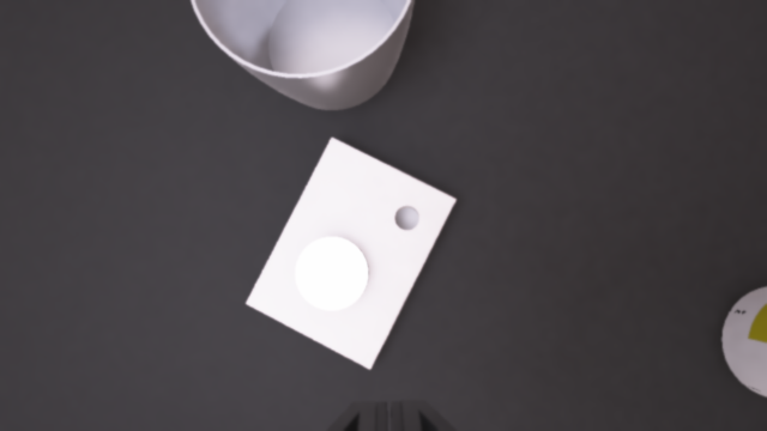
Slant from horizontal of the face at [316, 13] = 0 deg
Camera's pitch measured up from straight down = 5 deg
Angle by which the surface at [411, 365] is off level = 0 deg
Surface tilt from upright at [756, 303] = 0 deg
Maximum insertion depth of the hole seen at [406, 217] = 1.5 cm
